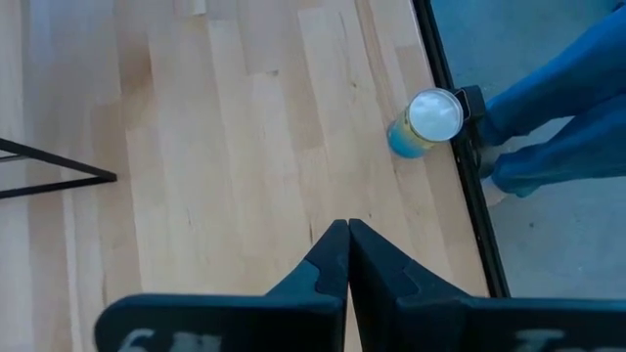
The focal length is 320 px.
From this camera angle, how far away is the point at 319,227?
0.450 meters

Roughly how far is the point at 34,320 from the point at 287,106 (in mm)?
446

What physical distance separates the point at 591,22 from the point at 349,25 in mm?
1554

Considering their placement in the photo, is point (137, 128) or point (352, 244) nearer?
point (352, 244)

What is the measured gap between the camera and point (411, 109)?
14.85 inches

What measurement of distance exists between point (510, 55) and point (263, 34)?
1308mm

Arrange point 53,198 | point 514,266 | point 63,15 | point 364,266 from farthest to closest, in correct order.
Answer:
1. point 514,266
2. point 63,15
3. point 53,198
4. point 364,266

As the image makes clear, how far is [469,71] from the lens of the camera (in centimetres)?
133.7

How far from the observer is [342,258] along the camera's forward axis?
0.075 meters

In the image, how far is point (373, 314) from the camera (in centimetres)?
7.4

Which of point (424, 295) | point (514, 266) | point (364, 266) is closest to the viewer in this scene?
point (424, 295)

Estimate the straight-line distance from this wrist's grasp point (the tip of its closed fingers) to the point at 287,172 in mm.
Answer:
355

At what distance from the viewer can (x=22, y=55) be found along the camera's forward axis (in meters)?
0.470

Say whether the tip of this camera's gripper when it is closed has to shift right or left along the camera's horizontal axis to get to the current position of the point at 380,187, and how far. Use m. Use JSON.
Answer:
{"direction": "right", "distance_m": 0.084}

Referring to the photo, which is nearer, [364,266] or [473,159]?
[364,266]

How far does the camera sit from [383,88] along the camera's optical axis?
48.7cm

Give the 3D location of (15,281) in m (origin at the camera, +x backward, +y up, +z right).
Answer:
(-0.421, -0.136, -0.403)

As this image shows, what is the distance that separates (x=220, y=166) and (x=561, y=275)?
1419 mm

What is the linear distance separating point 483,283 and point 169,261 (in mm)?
442

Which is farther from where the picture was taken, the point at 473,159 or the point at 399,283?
the point at 473,159

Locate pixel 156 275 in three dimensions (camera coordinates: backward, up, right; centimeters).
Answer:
(-43.0, -13.1, -21.8)

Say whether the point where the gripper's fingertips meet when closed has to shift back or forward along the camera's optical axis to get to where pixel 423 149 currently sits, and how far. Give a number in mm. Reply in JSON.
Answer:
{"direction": "forward", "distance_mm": 308}

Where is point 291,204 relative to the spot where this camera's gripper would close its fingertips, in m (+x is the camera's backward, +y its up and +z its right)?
(-0.343, -0.017, -0.044)

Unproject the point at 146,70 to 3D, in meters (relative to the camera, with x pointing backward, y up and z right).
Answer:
(-0.475, 0.164, -0.256)

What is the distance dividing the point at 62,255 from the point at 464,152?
58.9cm

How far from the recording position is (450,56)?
134.3 cm

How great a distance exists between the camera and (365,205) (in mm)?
457
